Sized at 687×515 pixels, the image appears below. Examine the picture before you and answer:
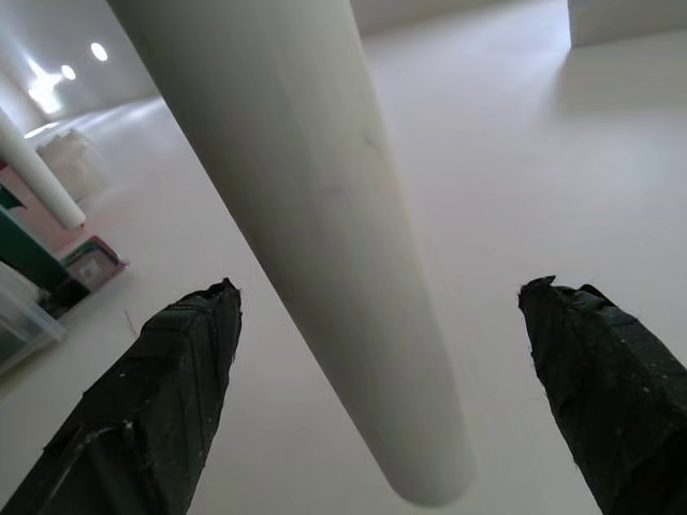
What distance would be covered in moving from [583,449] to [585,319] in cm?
2.3

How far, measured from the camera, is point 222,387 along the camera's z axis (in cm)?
9.0

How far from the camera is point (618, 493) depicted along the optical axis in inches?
2.67

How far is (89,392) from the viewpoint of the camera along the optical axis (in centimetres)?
6.6

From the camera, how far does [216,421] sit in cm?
8.9

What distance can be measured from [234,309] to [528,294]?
0.069m

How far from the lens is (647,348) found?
0.230ft

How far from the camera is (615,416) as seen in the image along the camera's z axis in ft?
0.223

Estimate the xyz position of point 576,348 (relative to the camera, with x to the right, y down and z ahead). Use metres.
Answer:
(0.042, 0.017, 0.078)

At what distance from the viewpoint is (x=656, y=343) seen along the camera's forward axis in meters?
0.072

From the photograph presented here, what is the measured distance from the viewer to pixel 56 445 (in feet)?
0.193

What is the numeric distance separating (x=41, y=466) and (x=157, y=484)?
0.015m

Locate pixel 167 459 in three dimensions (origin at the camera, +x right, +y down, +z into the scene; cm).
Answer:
(-2.7, 3.2, 6.6)

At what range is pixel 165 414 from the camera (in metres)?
0.066

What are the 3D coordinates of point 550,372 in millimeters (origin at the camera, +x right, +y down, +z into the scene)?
(43, 25, 89)
